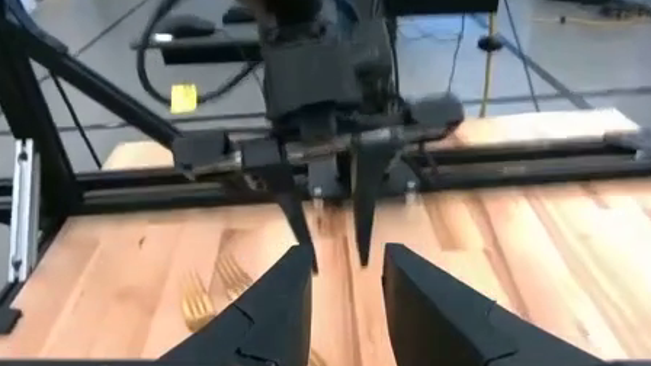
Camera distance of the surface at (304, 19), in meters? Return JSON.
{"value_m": 0.289}
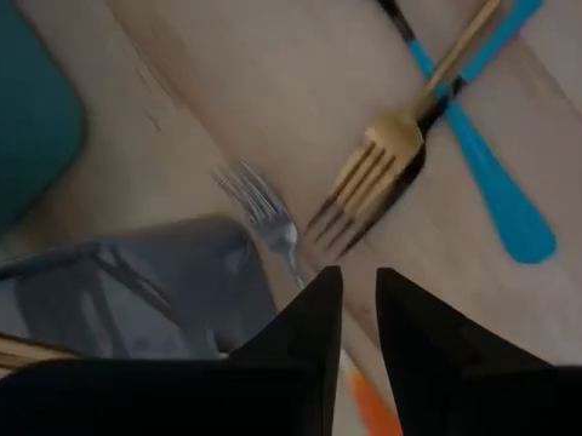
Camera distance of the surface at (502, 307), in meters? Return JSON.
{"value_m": 0.170}
